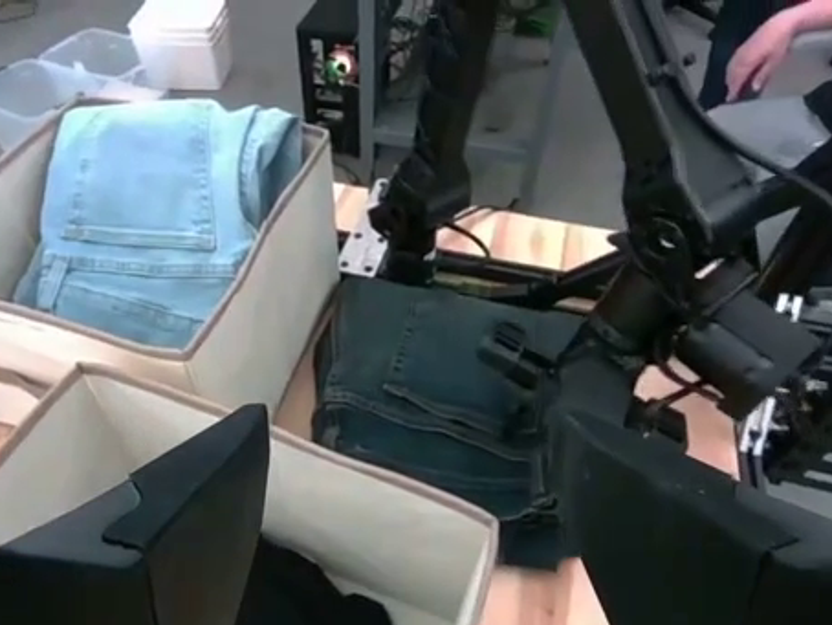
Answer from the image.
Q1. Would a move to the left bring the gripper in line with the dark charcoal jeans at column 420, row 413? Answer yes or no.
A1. No

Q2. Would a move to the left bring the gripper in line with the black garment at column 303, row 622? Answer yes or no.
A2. Yes

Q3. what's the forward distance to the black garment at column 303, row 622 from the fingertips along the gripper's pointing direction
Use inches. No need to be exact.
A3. Approximately 10in

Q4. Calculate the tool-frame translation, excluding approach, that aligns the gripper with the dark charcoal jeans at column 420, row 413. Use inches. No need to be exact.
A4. 2in to the right and 8in down

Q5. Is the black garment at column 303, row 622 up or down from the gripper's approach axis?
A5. Down

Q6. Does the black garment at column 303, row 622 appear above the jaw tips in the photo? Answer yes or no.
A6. No

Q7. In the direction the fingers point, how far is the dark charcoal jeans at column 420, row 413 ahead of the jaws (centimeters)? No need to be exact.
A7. Approximately 38cm

